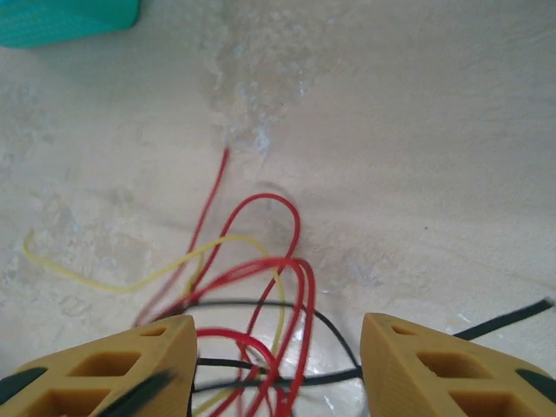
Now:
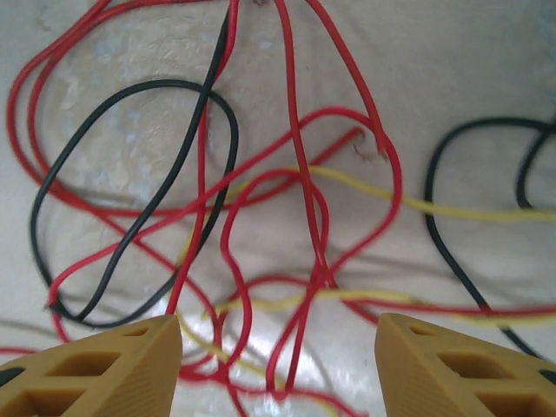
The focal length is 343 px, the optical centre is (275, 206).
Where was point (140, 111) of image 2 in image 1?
[258, 81]
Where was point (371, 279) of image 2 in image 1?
[422, 160]
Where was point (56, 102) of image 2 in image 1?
[210, 87]
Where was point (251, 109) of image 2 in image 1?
[326, 62]
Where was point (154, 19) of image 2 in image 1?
[264, 25]
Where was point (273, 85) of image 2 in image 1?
[339, 43]
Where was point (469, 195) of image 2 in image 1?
[492, 81]
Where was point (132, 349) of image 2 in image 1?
on the gripper
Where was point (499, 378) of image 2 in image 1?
on the gripper
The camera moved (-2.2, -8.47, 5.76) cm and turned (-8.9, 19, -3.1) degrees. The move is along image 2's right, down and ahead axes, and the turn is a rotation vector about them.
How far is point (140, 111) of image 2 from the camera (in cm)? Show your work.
Same point in image 1: (258, 81)
Lens distortion: small
With the camera's turn undone = (258, 81) rotated by (8.9, -19, 3.1) degrees = (141, -1)
Disparity in y = -1 - 111 = -112 px
Pixels from centre = -1 - 206 = -207 px
Depth = (focal length × move down - pixels from centre × move ahead) / disparity = (343 × (-8.47) - (-207) × 5.76) / (-112) = (-2905.21 - (-1192.32)) / (-112) = -1712.89 / (-112) = 15.3 cm
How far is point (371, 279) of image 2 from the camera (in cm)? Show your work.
Same point in image 1: (422, 160)
Lens distortion: small
With the camera's turn undone = (422, 160) rotated by (8.9, -19, 3.1) degrees = (306, 115)
Disparity in y = 115 - 279 = -164 px
Pixels from centre = 115 - 206 = -91 px
Depth = (focal length × move down - pixels from centre × move ahead) / disparity = (343 × (-8.47) - (-91) × 5.76) / (-164) = (-2905.21 - (-524.16)) / (-164) = -2381.05 / (-164) = 14.5 cm
